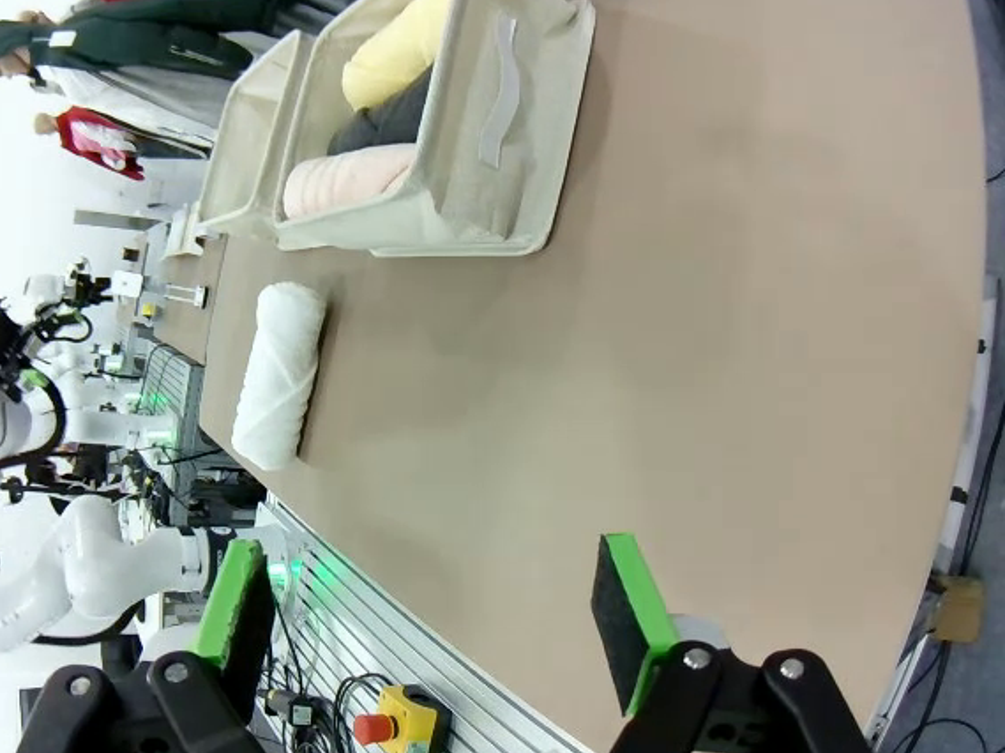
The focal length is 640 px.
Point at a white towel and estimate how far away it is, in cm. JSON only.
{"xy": [288, 315], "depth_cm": 69.7}
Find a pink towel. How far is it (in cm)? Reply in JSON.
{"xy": [336, 182], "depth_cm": 50.7}
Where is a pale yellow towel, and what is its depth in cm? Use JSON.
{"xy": [401, 50], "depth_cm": 48.3}
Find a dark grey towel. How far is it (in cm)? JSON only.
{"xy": [391, 122], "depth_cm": 50.8}
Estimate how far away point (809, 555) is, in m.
0.273
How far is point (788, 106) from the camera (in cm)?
30.0
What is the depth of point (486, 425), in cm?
48.6
